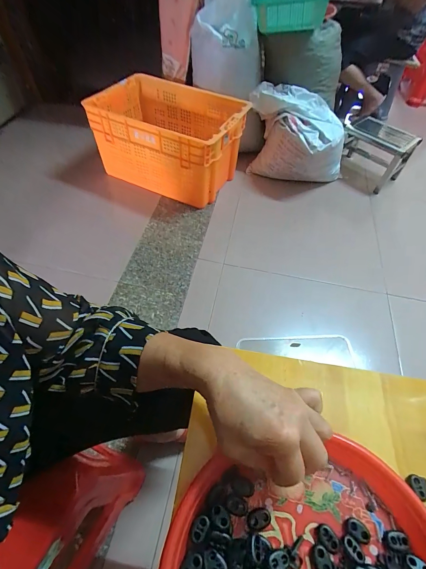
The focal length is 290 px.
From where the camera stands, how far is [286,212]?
1.432 m

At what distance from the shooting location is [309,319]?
44.11 inches

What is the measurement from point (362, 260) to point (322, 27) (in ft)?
3.150

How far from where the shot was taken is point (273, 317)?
1167 millimetres

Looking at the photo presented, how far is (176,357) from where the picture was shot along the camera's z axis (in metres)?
0.273

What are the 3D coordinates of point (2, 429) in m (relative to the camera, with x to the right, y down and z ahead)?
(-0.175, 0.120, 0.240)

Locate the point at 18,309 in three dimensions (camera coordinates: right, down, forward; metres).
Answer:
(-0.170, 0.022, 0.253)

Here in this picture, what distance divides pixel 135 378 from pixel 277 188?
1386 mm

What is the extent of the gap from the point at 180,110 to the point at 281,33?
50.9cm

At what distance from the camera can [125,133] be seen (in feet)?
3.728

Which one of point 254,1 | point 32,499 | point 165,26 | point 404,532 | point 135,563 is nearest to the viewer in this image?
point 404,532

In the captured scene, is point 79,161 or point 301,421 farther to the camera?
point 79,161

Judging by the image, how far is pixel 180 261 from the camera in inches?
43.13

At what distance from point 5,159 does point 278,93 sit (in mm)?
1349

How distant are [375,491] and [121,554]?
0.634 m

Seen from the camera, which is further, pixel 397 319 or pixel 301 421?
pixel 397 319

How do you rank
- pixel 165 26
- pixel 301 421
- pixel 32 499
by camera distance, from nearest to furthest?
pixel 301 421 < pixel 32 499 < pixel 165 26

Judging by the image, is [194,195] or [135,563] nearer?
[135,563]

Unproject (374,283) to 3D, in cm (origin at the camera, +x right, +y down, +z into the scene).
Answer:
(68.5, -0.6, 122.5)

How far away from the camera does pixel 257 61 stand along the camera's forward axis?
1.299m

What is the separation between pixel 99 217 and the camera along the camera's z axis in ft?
4.664

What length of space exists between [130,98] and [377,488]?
5.199 ft

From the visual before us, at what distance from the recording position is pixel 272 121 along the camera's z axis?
1331 mm
